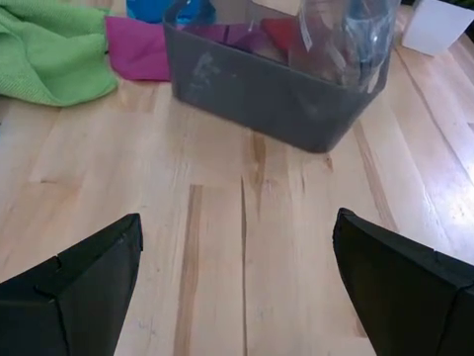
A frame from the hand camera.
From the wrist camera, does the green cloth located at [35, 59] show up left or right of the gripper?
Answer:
left
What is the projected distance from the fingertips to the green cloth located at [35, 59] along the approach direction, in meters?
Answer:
approximately 0.254 m
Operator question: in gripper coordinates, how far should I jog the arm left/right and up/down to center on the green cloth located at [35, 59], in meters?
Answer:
left 0.194 m / up 0.051 m
